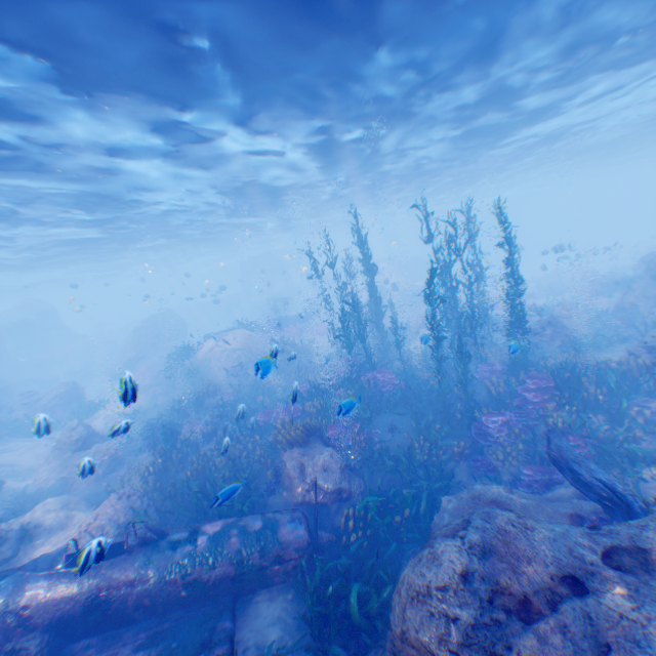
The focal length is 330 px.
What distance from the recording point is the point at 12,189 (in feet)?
48.2

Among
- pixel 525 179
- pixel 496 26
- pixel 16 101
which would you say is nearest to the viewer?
pixel 16 101

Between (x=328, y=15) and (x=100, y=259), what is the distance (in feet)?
122

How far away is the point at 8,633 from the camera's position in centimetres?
591

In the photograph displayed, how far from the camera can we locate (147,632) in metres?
6.09

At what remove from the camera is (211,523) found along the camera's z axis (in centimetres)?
742

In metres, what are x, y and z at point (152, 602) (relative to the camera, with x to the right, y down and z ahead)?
(-3.44, 5.36, 6.41)

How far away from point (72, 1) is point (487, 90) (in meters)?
15.4

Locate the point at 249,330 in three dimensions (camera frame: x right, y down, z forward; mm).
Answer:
(-6055, 198, 25328)

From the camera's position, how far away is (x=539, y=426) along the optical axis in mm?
10391

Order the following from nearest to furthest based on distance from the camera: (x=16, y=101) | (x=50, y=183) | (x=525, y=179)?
(x=16, y=101), (x=50, y=183), (x=525, y=179)

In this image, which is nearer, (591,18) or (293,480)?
(293,480)

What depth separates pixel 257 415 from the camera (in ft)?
48.0

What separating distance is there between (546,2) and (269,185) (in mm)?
16059

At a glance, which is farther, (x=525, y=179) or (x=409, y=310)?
(x=525, y=179)

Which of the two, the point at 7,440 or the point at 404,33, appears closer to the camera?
the point at 404,33

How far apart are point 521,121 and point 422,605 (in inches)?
977

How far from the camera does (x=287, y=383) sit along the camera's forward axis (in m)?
20.1

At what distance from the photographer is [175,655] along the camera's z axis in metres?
5.39

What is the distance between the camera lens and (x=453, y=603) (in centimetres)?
438

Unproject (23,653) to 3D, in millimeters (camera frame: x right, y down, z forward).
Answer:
(-4993, 5329, 5371)

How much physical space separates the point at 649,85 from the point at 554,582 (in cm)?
2677

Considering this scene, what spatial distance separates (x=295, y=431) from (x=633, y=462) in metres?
8.86
